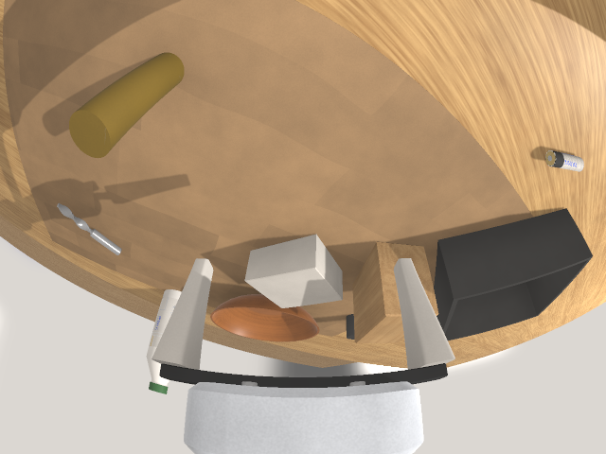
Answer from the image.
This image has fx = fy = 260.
* **closest to lens, the box at x=295, y=272 or the bowl at x=264, y=320:** box
* **measured distance the box at x=295, y=272 to the bin at x=504, y=268 (centimeters):** 21
* **depth of the bin at x=504, y=268 (centimeters):** 20
* **nearer to lens (the battery at x=563, y=161 / the spot at pixel x=141, y=68):** spot at pixel x=141, y=68
* **proximity winner the cylinder at x=123, y=104 vs the block at x=383, y=292:** cylinder
* **the spot at pixel x=455, y=315 camera depth (centimeters):** 34
